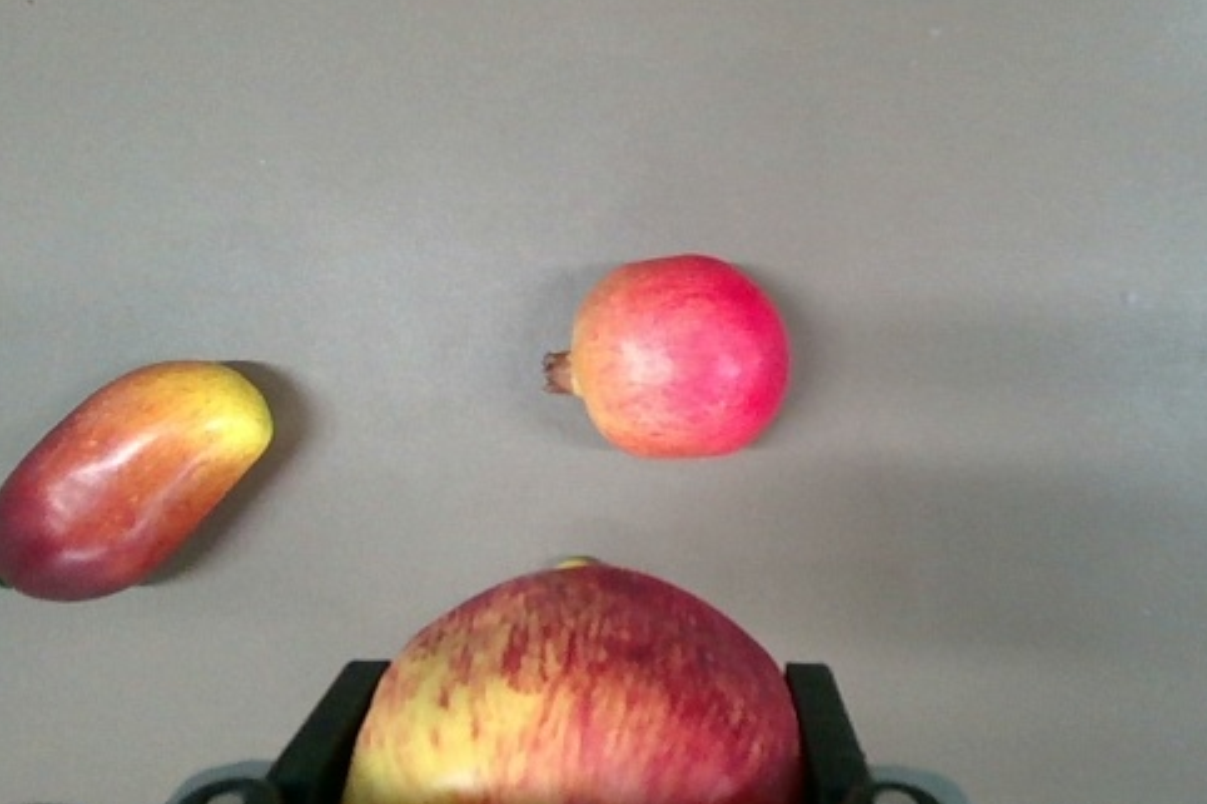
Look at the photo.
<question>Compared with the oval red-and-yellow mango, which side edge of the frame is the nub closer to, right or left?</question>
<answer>Right</answer>
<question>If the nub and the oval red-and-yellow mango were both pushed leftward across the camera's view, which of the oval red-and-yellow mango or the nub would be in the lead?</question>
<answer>The oval red-and-yellow mango</answer>
